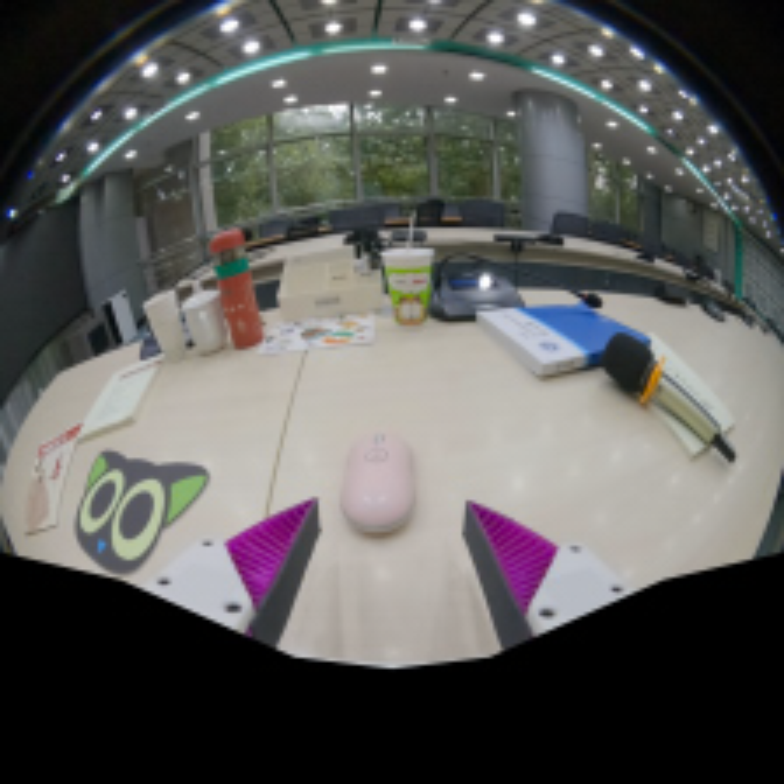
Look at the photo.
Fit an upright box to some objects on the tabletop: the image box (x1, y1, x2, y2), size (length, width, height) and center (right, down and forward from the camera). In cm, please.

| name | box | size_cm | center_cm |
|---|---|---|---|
| pink computer mouse | [340, 430, 413, 532] | [8.9, 5.4, 3.1] | [-1.0, 7.6, 24.5] |

